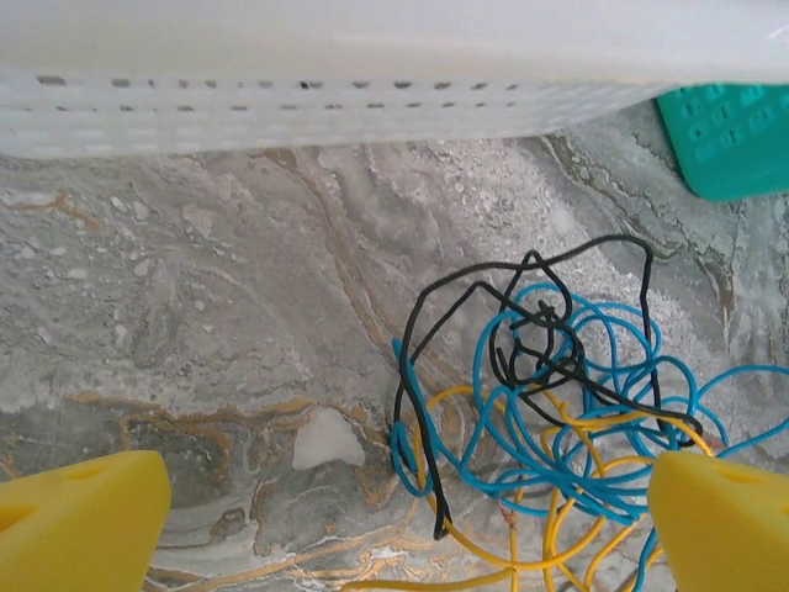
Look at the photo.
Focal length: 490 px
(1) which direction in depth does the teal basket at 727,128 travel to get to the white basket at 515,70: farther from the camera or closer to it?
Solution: closer
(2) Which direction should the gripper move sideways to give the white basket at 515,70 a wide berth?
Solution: left
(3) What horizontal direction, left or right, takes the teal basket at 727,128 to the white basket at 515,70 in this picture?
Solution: left
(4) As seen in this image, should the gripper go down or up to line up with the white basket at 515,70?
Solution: up
